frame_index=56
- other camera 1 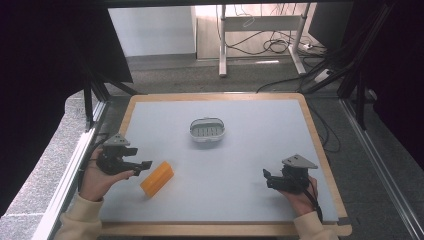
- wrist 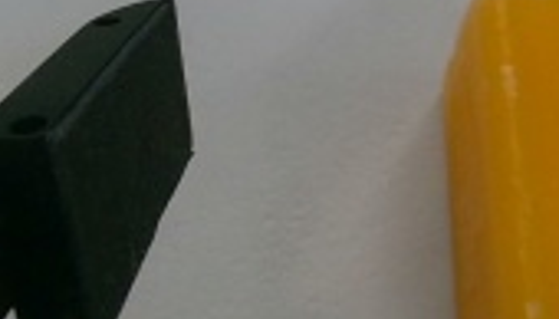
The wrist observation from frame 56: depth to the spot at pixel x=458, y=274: 202mm.
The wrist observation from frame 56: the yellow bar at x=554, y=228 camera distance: 146mm.
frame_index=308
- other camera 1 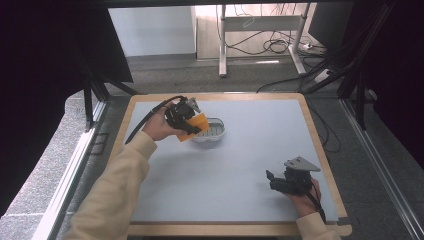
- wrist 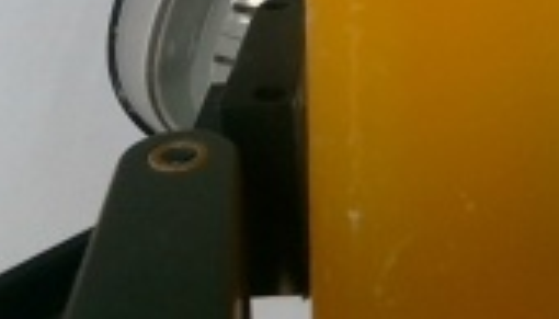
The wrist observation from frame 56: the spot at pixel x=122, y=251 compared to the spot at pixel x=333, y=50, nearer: The spot at pixel x=122, y=251.
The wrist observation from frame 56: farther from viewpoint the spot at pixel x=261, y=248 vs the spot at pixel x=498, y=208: The spot at pixel x=261, y=248.
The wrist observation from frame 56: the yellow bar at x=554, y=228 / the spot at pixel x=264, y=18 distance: 127mm.
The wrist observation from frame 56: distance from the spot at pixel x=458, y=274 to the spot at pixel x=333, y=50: 82mm.
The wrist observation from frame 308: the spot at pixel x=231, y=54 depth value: 212mm.
